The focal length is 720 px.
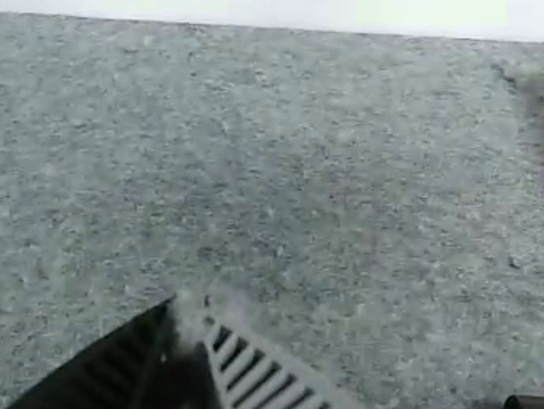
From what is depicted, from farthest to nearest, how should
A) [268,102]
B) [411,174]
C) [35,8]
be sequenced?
[35,8], [268,102], [411,174]

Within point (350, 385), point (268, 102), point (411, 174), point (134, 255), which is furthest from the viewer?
point (268, 102)

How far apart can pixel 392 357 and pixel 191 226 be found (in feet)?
0.323

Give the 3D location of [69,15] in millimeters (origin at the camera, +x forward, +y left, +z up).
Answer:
(446, 128, 119)

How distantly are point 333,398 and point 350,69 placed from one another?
335 millimetres

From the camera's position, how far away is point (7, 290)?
26.3 centimetres

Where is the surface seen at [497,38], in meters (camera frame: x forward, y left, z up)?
(0.466, -0.142, 0.105)

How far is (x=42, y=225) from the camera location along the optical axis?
0.958 feet

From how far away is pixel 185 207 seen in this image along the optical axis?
1.012 feet

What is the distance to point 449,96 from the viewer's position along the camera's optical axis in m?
0.403

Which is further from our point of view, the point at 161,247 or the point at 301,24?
the point at 301,24

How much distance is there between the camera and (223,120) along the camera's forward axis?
366 millimetres

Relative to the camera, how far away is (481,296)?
0.931 feet

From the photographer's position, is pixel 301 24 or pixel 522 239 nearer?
pixel 522 239

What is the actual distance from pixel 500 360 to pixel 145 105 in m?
0.212

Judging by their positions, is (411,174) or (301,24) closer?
(411,174)

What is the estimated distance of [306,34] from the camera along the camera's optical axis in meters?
0.447

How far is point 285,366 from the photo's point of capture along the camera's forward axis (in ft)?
0.368

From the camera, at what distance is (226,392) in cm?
10.5

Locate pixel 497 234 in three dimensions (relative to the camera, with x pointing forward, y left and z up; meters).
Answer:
(0.315, -0.096, -0.013)

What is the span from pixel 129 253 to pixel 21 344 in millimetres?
57

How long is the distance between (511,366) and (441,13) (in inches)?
10.41
